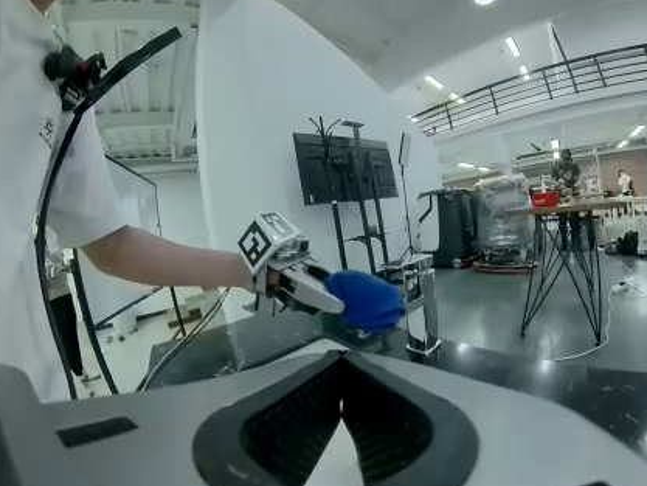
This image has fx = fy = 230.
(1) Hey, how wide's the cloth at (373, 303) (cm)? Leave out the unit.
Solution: 7.3
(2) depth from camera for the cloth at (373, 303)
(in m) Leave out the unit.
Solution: 0.293
